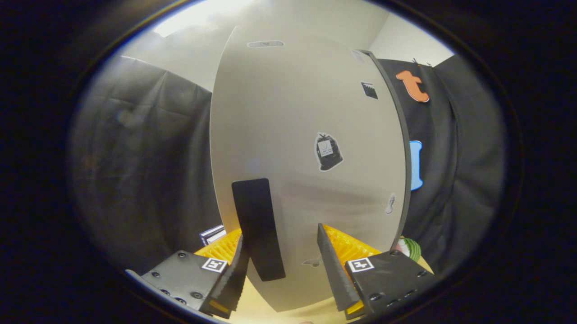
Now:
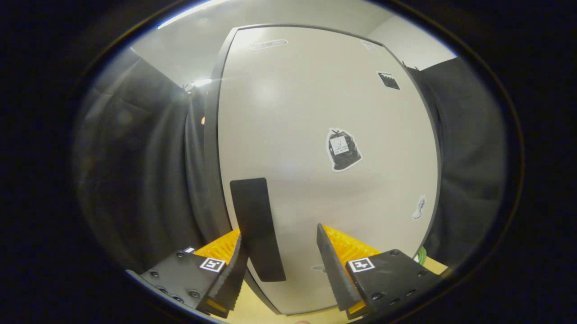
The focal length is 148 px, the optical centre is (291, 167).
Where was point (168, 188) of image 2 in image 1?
[207, 179]
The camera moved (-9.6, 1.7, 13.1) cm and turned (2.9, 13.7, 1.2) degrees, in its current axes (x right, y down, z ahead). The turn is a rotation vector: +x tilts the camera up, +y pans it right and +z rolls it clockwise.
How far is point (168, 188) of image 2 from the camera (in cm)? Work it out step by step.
In image 1: (207, 179)
Lens distortion: too large to triangulate
Depth ≈ 54.5 cm
